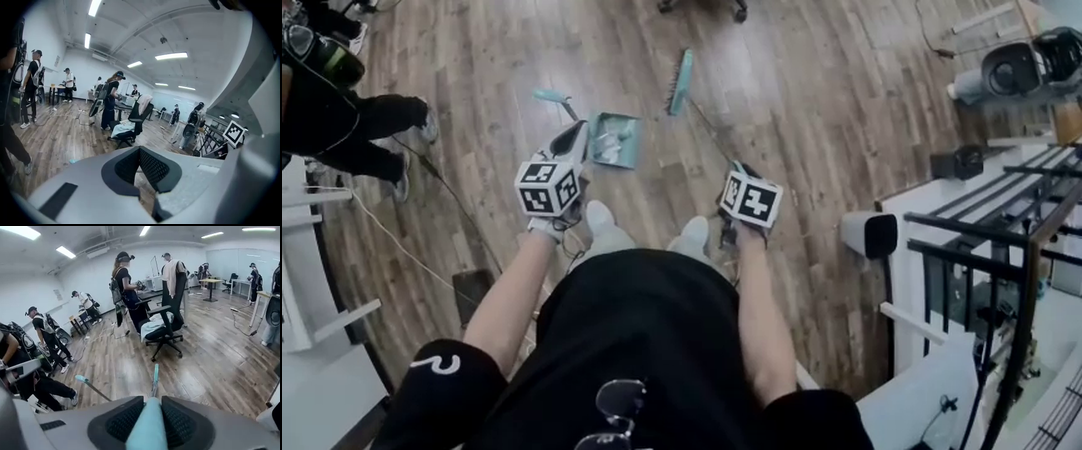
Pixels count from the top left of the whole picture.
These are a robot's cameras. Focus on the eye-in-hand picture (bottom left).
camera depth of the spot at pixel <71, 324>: 13 feet.
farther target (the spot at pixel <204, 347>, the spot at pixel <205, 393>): The spot at pixel <204, 347>.
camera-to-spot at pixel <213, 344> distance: 4 feet.
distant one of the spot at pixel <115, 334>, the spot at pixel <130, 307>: The spot at pixel <115, 334>.
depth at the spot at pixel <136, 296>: 5 feet.
